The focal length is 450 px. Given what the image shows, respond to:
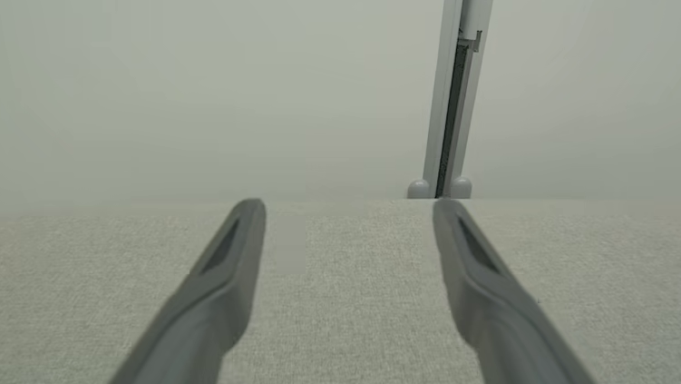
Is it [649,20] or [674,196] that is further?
[674,196]

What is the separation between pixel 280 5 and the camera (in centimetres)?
66.9

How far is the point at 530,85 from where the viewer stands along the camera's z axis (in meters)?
0.761

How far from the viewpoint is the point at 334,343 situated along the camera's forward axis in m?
0.278

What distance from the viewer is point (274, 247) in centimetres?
37.9

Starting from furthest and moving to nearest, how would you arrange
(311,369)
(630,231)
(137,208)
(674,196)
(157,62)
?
(674,196)
(157,62)
(137,208)
(630,231)
(311,369)

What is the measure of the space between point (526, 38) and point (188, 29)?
0.547 m

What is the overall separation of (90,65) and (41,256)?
1.412 ft

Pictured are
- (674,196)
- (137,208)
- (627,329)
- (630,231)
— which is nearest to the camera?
(627,329)

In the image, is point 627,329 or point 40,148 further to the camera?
point 40,148

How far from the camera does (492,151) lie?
2.678 feet

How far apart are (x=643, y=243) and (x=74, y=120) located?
80.4 cm

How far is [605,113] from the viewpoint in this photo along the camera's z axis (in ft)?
2.598

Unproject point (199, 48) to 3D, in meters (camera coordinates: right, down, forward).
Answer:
(-0.220, -0.223, 0.691)

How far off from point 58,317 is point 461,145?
0.676m

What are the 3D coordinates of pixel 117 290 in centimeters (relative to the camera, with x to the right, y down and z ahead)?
(-16.0, 7.1, 32.4)

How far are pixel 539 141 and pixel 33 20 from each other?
86.1 cm

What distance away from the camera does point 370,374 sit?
0.256 metres

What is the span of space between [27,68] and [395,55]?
57.6cm

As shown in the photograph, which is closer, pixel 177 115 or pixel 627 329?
pixel 627 329

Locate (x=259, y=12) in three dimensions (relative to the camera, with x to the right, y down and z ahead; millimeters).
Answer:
(-124, -274, 672)

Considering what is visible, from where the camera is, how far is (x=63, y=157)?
757 millimetres

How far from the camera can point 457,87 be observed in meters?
0.778
